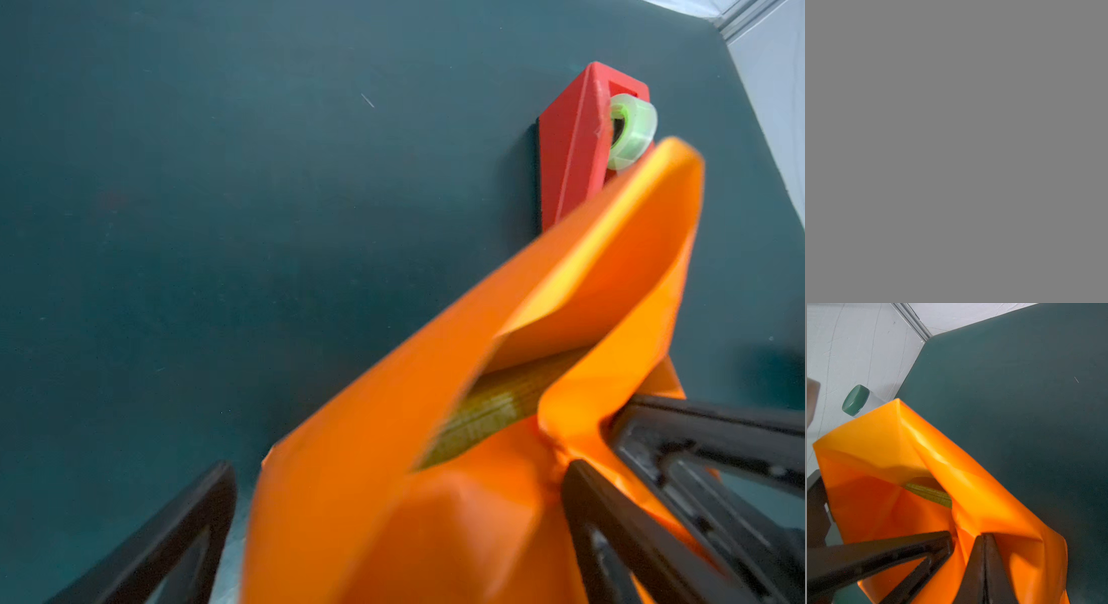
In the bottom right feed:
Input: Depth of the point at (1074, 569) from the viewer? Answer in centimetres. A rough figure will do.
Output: 16cm
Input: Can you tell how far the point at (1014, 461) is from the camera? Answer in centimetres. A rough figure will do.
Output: 25cm
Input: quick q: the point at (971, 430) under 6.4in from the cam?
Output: no
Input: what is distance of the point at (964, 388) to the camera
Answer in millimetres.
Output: 401mm
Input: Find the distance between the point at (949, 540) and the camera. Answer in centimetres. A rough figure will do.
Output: 11cm
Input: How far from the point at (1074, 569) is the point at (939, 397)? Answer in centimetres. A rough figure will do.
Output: 42cm
